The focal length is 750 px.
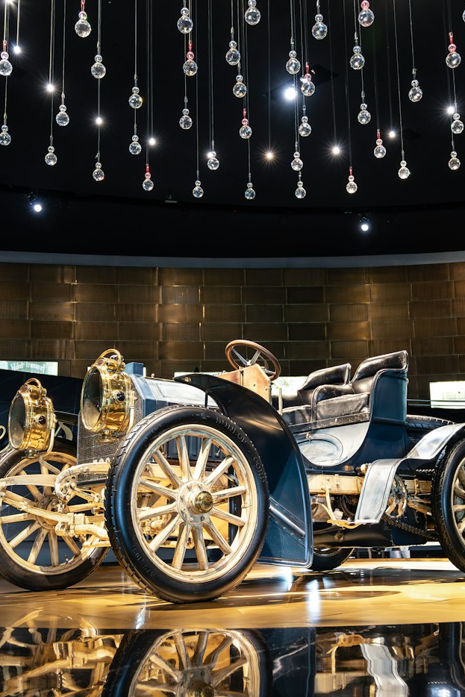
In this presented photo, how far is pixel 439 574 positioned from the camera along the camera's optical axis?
4.90 metres

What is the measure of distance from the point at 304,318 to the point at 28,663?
12685 mm

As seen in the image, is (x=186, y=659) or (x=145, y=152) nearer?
(x=186, y=659)

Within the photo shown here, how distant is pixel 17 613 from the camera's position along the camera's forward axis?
289 centimetres

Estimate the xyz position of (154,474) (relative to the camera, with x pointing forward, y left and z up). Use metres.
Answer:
(3.85, 0.40, -0.65)

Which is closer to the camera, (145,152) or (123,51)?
(123,51)

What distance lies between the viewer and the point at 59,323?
13810 mm

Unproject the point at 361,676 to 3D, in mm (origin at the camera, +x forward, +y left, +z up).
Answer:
(1584, -280, -711)

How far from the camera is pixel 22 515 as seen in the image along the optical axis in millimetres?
4028

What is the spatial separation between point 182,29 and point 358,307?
998 centimetres

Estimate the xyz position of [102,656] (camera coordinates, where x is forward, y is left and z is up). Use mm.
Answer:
(1915, 336, -799)

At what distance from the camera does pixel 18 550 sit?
7.77 metres

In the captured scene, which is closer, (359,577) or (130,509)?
(130,509)

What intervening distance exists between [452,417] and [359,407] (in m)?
6.17

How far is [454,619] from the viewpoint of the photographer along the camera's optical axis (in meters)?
2.45

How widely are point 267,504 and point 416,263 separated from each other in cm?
1206

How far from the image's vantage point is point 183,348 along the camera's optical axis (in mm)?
14026

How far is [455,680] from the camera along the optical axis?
1528 millimetres

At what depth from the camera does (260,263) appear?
14.6 meters

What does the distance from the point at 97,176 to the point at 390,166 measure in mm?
4941

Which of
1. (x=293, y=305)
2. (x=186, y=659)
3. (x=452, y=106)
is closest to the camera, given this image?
(x=186, y=659)

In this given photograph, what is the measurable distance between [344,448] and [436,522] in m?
0.69

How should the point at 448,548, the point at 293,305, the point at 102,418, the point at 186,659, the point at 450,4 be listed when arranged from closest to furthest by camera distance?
the point at 186,659, the point at 102,418, the point at 448,548, the point at 450,4, the point at 293,305
